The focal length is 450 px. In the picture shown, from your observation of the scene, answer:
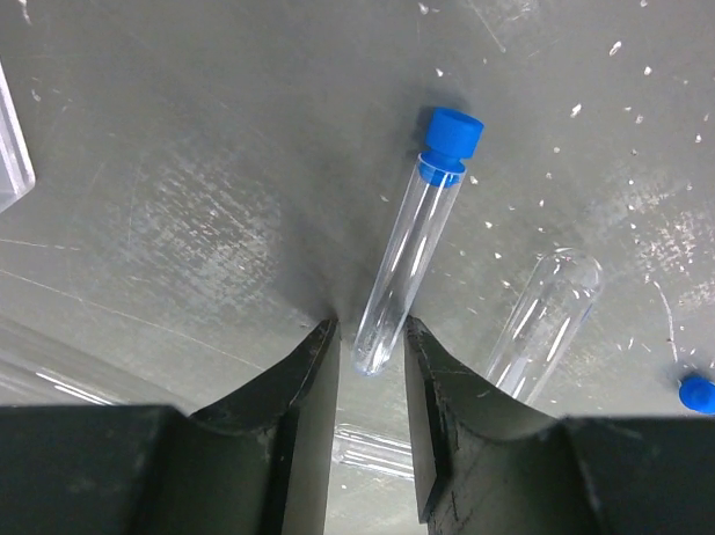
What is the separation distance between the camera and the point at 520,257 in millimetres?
139

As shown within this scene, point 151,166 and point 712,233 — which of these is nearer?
point 151,166

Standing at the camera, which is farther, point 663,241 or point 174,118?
point 663,241

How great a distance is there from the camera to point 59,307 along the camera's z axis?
139 millimetres

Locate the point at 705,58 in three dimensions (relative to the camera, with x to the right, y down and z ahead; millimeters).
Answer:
(86, -52, 109)

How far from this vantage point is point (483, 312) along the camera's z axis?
0.150 m

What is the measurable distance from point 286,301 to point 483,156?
73mm

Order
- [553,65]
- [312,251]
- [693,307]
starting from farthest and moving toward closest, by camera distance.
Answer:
[693,307] > [312,251] > [553,65]

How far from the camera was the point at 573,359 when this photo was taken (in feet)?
0.544

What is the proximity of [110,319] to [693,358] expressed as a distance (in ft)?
0.688

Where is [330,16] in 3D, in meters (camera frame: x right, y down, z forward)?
(-0.006, -0.056, 0.100)

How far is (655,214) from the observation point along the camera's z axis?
13.3 centimetres

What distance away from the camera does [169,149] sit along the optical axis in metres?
0.114

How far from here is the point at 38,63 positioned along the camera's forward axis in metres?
0.102

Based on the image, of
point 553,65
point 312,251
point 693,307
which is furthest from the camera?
point 693,307

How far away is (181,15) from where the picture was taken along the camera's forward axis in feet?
0.323

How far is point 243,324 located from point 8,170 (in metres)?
0.074

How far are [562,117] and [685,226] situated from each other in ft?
0.193

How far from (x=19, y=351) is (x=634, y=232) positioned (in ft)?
0.652

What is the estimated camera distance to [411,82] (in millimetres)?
109

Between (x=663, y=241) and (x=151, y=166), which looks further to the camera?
(x=663, y=241)

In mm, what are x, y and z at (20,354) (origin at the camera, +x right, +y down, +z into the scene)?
(-110, 29, 148)
